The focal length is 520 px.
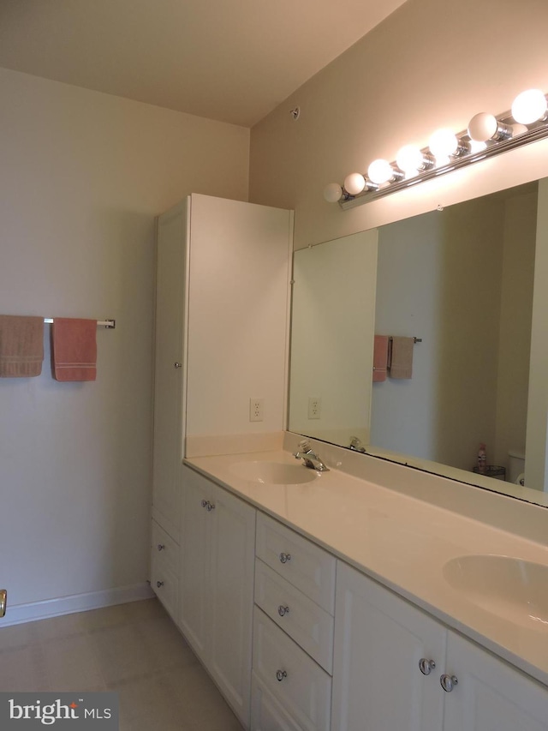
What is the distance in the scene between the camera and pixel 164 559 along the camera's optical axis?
2471 mm

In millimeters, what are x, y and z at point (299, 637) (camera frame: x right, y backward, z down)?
(69, -1428, 742)

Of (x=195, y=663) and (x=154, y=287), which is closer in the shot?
(x=195, y=663)

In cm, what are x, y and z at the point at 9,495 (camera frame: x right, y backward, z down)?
(-122, -241, 60)

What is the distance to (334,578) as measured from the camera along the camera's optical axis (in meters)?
1.29

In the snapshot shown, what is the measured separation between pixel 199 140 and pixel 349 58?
0.97m

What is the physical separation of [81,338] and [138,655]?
4.65ft

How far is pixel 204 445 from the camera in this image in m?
2.34

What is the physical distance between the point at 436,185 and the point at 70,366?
5.71ft

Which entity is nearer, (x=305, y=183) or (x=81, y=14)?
(x=81, y=14)

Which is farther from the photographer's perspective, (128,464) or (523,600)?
(128,464)

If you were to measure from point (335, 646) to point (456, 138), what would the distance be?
1.45 m

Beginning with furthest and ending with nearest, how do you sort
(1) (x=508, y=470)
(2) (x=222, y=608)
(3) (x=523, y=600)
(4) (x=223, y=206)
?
(4) (x=223, y=206) > (2) (x=222, y=608) > (1) (x=508, y=470) > (3) (x=523, y=600)

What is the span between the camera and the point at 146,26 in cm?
201

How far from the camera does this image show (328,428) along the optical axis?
2.25m

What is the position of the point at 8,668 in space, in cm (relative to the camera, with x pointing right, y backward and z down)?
(-107, -211, 122)

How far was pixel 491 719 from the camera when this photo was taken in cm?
89

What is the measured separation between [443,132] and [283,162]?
1141 millimetres

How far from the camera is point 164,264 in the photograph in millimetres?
2525

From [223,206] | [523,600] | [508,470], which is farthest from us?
[223,206]

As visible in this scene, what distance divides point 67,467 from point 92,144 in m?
1.57

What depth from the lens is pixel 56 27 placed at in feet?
6.65

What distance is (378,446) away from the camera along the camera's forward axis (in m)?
1.94
